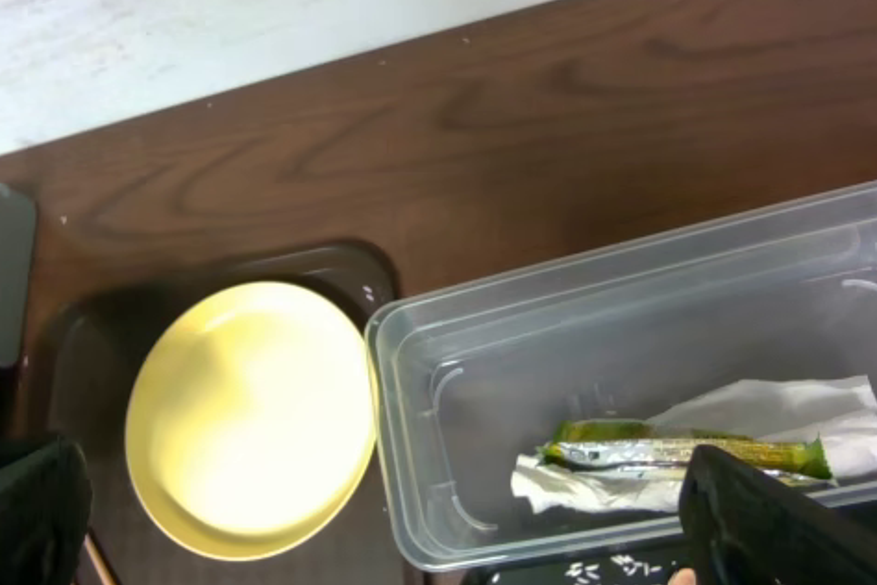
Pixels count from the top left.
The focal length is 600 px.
How far in front of the end effector tip, along its axis, is the green packet near (594, 445), in mm? Just the number.
190
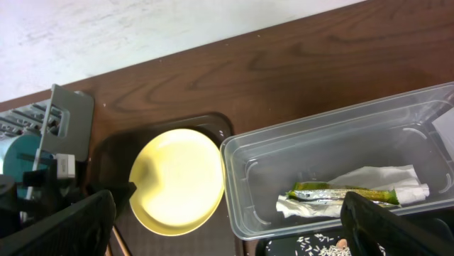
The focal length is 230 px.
How far in front of the end effector tip, along its axis, is the green packet near (308, 192), in mm? Just the number.
189
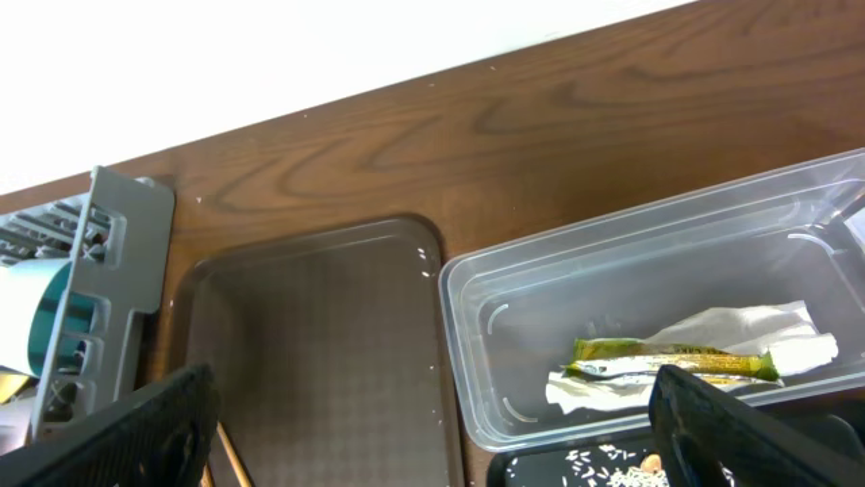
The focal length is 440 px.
How far in front of the end effector tip, along its axis, is the green packet near (604, 346), in mm? Just the number.
204
